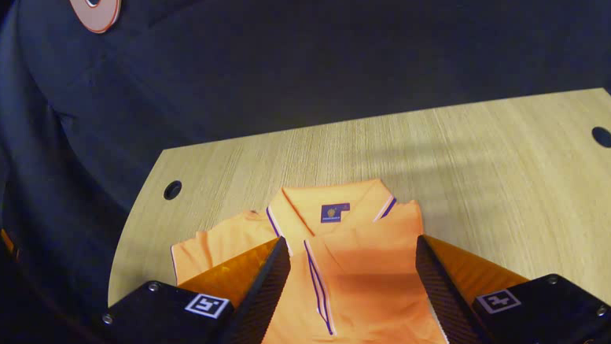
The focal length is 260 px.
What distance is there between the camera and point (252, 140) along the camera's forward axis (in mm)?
505

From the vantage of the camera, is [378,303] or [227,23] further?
[227,23]

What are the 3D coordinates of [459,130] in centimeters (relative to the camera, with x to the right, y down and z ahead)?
(23.8, -6.8, 33.4)

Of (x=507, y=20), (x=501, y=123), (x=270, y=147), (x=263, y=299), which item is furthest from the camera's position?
(x=270, y=147)

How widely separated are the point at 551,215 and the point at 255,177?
452mm

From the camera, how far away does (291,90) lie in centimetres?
38.8

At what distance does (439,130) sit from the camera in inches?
13.74

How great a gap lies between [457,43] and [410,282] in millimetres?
348

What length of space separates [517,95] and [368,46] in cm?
29.6

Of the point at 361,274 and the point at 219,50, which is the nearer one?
the point at 361,274

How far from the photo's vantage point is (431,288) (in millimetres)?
112

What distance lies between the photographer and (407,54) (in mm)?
292

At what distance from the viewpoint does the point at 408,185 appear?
31.5 centimetres

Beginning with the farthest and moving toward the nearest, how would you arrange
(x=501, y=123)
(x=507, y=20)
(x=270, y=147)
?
(x=270, y=147)
(x=501, y=123)
(x=507, y=20)

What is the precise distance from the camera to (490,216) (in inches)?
9.39

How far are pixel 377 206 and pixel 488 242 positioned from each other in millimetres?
148

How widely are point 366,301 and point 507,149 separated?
0.980ft

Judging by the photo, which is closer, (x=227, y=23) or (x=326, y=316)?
(x=326, y=316)

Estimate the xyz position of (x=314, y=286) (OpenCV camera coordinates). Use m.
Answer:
(0.005, 0.152, 0.267)

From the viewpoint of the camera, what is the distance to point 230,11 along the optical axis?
10.42 inches

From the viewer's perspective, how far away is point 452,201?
0.275 metres

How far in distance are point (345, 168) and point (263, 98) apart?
0.195 metres

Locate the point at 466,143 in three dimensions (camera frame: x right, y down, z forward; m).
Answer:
(0.235, -0.041, 0.314)
